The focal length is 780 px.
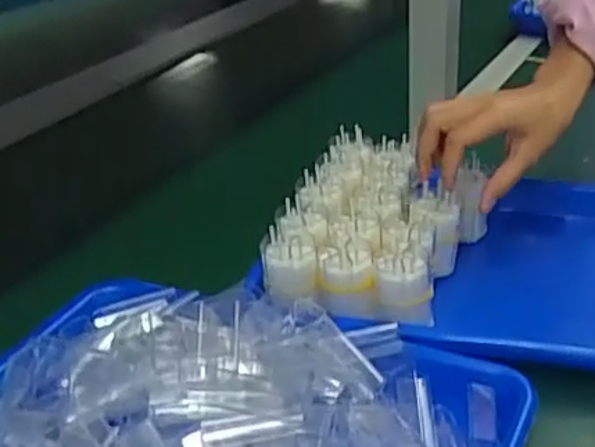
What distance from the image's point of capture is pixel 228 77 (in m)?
1.504

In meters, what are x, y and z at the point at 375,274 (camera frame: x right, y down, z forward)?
(0.055, 0.035, 0.527)

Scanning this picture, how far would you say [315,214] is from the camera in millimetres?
592

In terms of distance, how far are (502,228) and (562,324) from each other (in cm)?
10.2

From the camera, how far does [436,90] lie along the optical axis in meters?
1.414

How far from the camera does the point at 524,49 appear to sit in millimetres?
1073

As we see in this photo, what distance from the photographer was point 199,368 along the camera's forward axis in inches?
18.45

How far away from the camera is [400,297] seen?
528 mm

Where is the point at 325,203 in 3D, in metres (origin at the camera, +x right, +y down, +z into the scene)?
(0.025, -0.014, 0.611)

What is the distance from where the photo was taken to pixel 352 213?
0.594m

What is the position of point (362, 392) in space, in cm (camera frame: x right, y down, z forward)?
(4.1, 10.1, 45.7)

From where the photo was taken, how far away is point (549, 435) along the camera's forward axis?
0.469 meters

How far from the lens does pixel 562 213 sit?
67.4 cm

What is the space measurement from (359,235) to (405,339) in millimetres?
89
